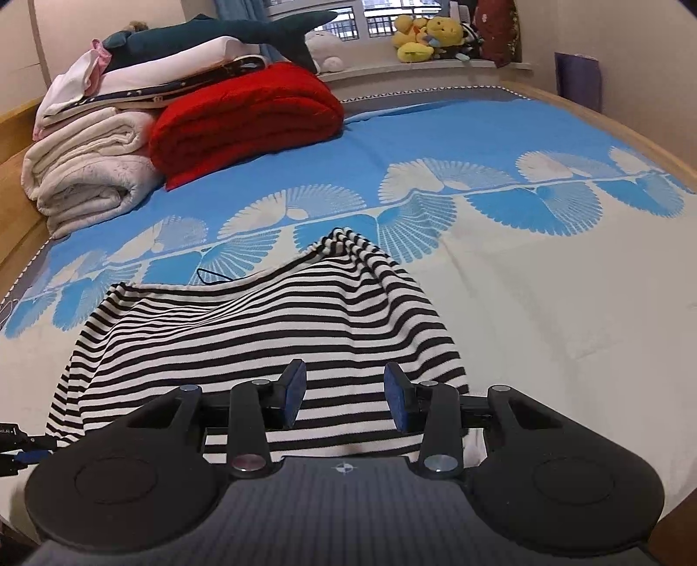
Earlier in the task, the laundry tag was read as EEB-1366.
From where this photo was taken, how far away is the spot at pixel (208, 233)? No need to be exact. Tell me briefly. 0.57 metres.
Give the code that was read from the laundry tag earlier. EEB-1366
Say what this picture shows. A black gripper is in front of a bed with a garment spread out on it, bedding piled in a back corner and soft toys along the windowsill.
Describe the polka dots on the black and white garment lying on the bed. The black and white garment has stripes, not polka dots.
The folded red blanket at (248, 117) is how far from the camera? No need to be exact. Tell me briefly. Close to 0.74 metres.
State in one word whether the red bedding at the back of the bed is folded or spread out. Folded
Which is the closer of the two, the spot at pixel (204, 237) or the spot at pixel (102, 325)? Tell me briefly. The spot at pixel (102, 325) is in front.
